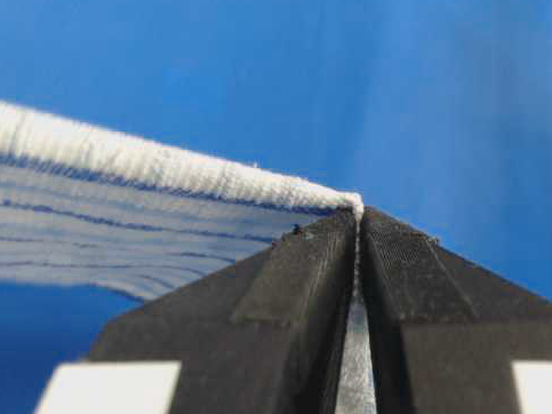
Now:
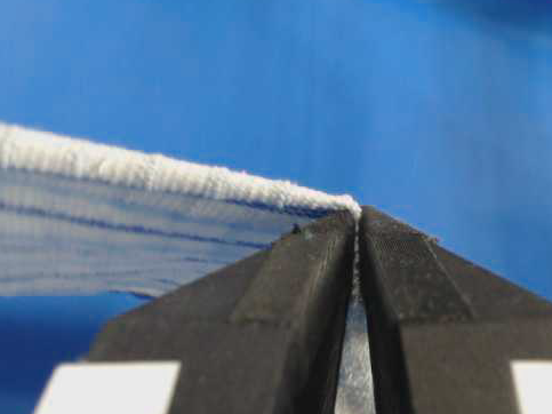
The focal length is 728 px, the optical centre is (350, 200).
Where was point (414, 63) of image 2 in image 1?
out of view
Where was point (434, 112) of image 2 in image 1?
[445, 21]
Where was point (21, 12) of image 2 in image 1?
out of view
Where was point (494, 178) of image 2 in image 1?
[498, 92]
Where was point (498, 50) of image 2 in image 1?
out of view
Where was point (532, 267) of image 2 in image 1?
[526, 179]
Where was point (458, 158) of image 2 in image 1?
[465, 69]
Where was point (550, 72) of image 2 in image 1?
out of view
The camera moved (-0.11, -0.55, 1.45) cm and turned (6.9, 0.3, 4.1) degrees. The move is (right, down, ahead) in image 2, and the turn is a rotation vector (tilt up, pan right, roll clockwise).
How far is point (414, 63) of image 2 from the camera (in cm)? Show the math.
Same point in image 1: out of view, so can't triangulate
Depth by eye ~ 44.9 cm
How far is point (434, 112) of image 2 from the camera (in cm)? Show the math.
Same point in image 1: (445, 21)
Lens distortion: small
Without the rotation = (445, 21) rotated by (-6.9, -0.3, -4.1) degrees = (429, 106)
Shift in y = 106 - 112 = -6 px, too small to triangulate
Depth by eye ~ 43.5 cm
